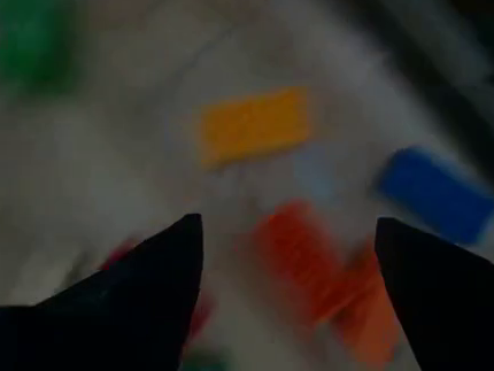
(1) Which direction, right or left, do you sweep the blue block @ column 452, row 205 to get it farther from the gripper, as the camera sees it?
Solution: right
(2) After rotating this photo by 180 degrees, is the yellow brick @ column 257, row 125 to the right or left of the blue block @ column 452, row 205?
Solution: right
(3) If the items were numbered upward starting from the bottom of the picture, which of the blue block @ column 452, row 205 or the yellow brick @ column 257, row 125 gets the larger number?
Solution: the yellow brick
